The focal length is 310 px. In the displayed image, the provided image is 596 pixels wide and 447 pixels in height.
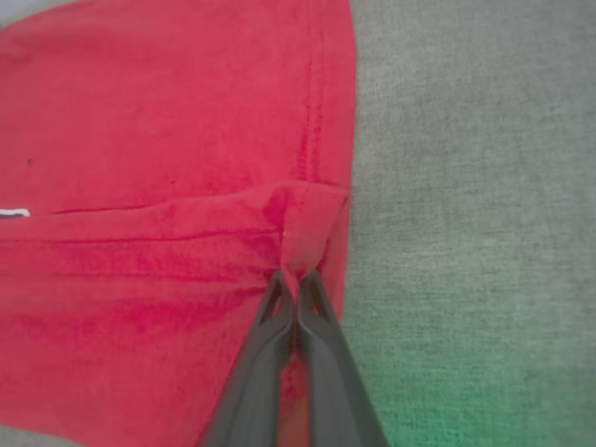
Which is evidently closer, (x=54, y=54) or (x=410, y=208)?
(x=410, y=208)

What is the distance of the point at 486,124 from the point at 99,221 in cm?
15.5

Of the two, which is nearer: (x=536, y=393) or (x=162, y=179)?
(x=536, y=393)

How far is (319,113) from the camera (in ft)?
0.392

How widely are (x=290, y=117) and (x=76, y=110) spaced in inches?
4.56

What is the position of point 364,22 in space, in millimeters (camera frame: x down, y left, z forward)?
(-86, -29, 131)

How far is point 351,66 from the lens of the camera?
124mm

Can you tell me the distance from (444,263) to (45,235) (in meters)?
0.164

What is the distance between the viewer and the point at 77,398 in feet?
0.381

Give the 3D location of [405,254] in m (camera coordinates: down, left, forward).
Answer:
(0.011, -0.037, 0.106)

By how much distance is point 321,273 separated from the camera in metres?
0.103

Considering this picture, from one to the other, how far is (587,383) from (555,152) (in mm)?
70

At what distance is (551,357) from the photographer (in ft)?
0.291

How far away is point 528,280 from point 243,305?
91 millimetres

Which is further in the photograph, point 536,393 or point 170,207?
point 170,207

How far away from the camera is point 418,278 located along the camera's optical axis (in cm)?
10.3

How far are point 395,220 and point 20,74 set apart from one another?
0.222 m

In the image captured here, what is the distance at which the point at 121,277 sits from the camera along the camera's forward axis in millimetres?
121

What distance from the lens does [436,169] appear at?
11.0cm

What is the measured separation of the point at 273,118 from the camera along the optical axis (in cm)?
12.5

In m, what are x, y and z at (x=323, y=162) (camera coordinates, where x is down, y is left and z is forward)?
(-0.023, -0.009, 0.114)
